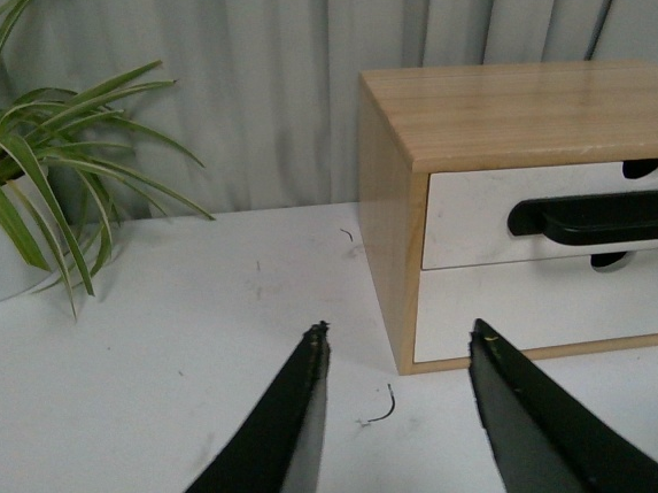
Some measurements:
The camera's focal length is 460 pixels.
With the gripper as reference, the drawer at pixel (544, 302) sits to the right.
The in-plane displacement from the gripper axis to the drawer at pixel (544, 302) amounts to 6.1 inches right and 6.9 inches down.
